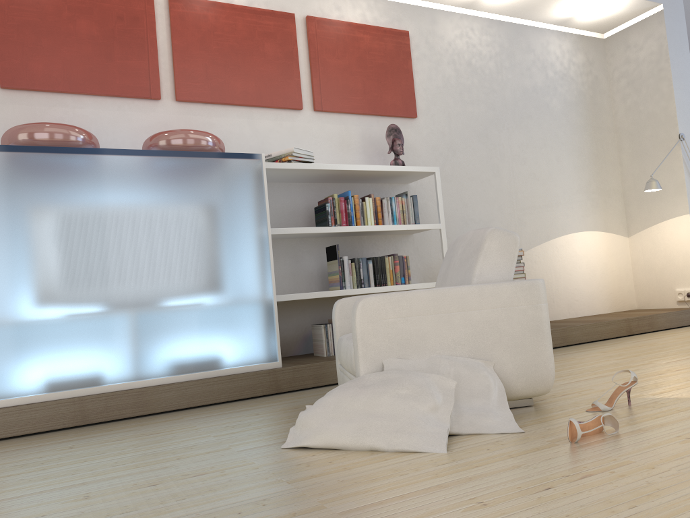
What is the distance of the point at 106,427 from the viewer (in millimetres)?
3164

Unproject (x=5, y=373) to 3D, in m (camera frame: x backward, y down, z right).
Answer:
(-3.13, 0.60, -1.78)

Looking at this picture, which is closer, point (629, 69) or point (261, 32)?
point (261, 32)

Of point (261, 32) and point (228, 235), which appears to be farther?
point (261, 32)

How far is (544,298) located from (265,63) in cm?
305

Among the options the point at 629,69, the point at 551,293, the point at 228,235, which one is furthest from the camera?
the point at 629,69

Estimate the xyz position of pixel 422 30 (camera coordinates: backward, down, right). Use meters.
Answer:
(-5.50, -2.10, 0.72)

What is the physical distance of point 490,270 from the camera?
2785 millimetres

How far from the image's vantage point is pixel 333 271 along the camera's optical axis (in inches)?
177

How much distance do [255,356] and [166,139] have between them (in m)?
1.47

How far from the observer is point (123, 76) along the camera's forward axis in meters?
4.18

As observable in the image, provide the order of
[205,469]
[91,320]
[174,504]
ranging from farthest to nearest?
[91,320], [205,469], [174,504]

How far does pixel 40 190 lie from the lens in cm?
329

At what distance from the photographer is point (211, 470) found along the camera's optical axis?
214 centimetres

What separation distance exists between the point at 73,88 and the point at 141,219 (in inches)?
47.9

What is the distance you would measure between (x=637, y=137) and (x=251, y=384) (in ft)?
16.4

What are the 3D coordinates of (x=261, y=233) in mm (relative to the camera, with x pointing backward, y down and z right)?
(-3857, -167, -541)

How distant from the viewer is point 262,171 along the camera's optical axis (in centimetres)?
390

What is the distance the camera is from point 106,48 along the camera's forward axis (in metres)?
4.15

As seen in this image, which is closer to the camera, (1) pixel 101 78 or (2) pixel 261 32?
(1) pixel 101 78

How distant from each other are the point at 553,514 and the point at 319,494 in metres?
0.67

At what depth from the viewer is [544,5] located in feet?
19.2

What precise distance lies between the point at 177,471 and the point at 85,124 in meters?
2.80
